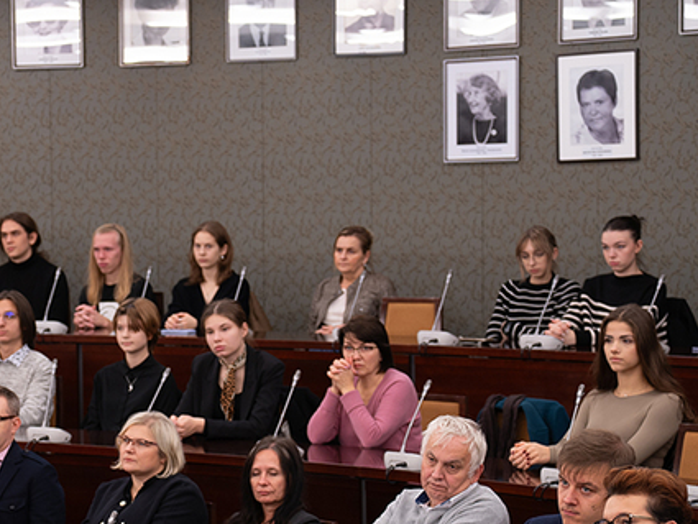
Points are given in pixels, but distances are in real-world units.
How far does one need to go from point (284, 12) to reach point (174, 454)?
461 centimetres

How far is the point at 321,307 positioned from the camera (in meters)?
7.55

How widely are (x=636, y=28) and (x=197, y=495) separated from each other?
448 centimetres

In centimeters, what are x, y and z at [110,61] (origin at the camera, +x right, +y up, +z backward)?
(-145, 122, -902)

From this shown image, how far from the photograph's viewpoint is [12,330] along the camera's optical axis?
252 inches

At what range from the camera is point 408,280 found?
8613 millimetres

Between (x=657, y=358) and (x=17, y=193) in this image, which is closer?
(x=657, y=358)

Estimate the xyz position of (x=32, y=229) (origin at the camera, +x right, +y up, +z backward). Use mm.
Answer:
(-1713, 183, -7925)

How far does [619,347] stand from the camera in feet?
17.4

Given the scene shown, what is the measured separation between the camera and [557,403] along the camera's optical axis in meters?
5.89

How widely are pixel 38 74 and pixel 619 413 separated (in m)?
5.04

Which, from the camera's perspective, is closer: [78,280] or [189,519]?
[189,519]

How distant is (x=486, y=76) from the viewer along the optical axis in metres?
8.38

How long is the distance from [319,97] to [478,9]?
104 centimetres

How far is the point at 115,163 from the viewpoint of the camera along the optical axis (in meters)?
9.02

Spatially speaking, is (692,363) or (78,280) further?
(78,280)

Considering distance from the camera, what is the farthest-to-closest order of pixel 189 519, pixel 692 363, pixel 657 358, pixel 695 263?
pixel 695 263, pixel 692 363, pixel 657 358, pixel 189 519

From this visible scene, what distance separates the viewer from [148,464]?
4.54 m

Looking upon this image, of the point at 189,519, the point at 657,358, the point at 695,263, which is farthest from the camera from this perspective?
the point at 695,263

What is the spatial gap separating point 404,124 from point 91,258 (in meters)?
1.94

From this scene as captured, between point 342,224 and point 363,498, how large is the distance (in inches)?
135

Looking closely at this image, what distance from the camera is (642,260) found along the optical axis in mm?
8101

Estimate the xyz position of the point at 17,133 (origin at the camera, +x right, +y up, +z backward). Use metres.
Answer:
(-2.06, 0.80, -9.11)
